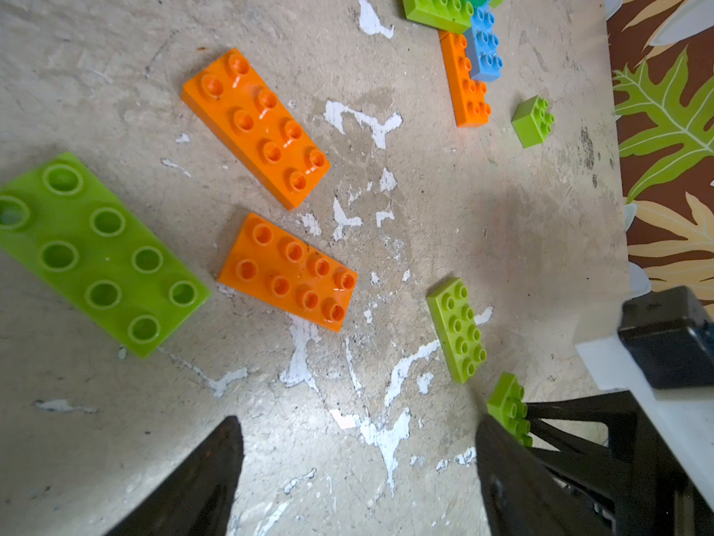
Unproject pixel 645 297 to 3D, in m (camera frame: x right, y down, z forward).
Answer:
(0.138, 0.013, 0.141)

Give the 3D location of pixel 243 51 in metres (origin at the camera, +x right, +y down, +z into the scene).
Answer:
(-0.054, -0.097, 0.144)

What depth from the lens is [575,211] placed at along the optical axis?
0.376m

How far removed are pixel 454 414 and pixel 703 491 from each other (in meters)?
0.121

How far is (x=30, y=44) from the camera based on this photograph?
0.102 meters

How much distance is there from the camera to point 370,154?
186mm

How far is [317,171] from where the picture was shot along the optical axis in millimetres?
152

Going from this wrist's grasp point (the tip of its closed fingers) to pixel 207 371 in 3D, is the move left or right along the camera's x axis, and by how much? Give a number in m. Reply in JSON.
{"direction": "left", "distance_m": 0.065}

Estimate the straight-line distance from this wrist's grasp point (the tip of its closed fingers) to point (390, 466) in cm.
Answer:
11.0

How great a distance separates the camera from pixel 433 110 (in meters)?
0.223

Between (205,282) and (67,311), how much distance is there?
4.3cm

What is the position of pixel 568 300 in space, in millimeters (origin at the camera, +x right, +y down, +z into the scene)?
(250, 35, 350)

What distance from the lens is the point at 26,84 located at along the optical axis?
0.101m

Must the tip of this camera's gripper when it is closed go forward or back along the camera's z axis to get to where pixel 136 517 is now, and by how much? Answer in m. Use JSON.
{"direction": "back", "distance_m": 0.035}

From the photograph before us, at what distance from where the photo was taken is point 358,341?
0.174 metres

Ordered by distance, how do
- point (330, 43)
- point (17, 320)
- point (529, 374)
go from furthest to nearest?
point (529, 374) → point (330, 43) → point (17, 320)

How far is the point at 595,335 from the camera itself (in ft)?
0.471

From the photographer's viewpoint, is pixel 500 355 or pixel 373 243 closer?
pixel 373 243

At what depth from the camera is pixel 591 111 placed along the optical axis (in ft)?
1.433

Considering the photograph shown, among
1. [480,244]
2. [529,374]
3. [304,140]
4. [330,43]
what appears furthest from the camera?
[529,374]

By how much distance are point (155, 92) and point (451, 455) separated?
0.858ft

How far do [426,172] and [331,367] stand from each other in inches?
5.58

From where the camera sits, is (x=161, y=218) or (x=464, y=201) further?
(x=464, y=201)

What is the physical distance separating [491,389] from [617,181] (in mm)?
462

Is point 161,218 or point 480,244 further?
point 480,244

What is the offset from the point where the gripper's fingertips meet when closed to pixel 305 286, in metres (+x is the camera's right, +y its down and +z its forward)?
(-0.027, -0.041, 0.050)

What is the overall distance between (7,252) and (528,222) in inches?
13.82
